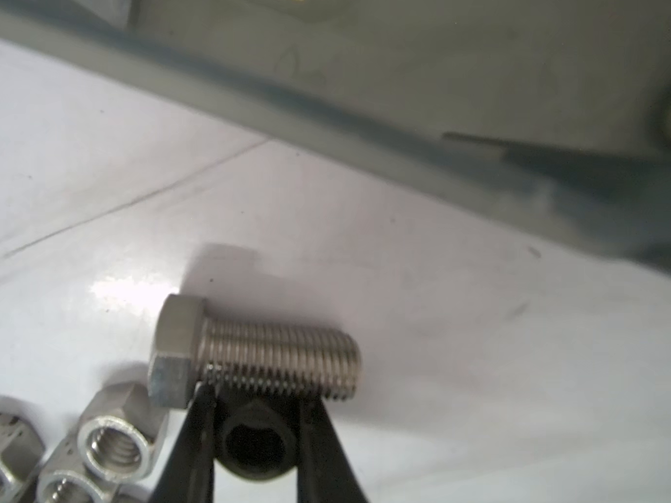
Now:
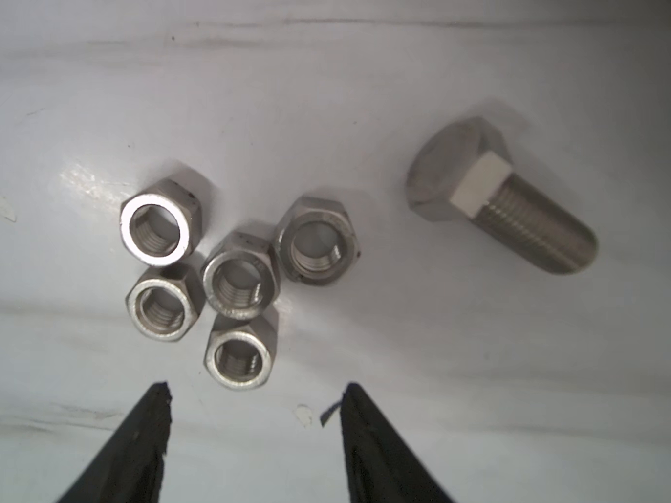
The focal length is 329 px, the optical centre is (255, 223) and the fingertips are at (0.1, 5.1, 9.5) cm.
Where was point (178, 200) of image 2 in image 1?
out of view
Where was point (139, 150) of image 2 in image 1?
out of view
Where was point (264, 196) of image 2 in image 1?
[71, 396]
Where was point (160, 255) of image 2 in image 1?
[1, 494]
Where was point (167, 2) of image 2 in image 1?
out of view
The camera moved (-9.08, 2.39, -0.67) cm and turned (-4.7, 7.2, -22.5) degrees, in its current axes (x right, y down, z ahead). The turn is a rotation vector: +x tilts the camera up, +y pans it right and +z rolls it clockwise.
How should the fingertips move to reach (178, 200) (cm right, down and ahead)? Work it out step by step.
In image 1: out of view, so can't triangulate
Depth ≈ 10.3 cm
Right of the camera = (x - centre x) · depth / focal length = (178 - 255) · 10.3 / 329 = -2.4 cm
Down from the camera = (y - centre y) · depth / focal length = (200 - 223) · 10.3 / 329 = -0.7 cm
From the fingertips = (right, down, depth) - fingertips = (-2.4, -0.7, 10.3) - (0.1, 5.1, 9.5) = (-2.5, -5.8, 0.8) cm
Would the fingertips close on that exact spot? no
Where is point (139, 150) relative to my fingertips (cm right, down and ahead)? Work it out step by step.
In image 1: out of view, so can't triangulate
Depth ≈ 10.9 cm
Right of the camera ≈ -3.8 cm
Down from the camera ≈ -2.2 cm
From the fingertips = (right, down, depth) - fingertips = (-3.8, -2.2, 10.9) - (0.1, 5.1, 9.5) = (-3.9, -7.3, 1.4) cm
Would the fingertips close on that exact spot? no
